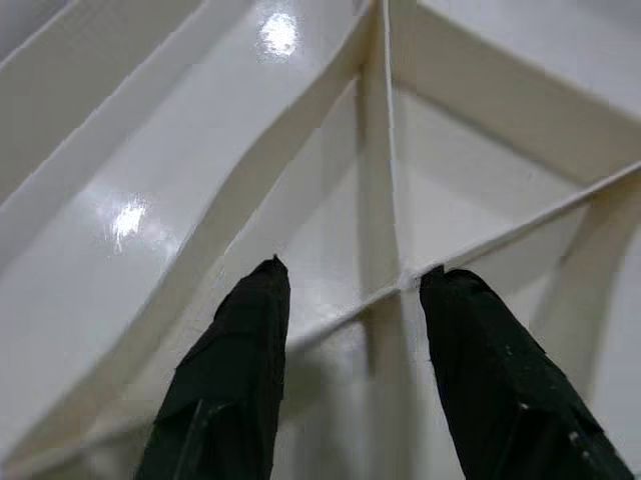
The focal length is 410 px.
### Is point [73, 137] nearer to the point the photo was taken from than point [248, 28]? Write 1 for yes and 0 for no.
1

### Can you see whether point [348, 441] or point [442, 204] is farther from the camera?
Point [442, 204].

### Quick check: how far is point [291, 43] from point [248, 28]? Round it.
0.03 metres.

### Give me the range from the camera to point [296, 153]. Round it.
0.19 metres.

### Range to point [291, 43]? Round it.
0.20 metres.

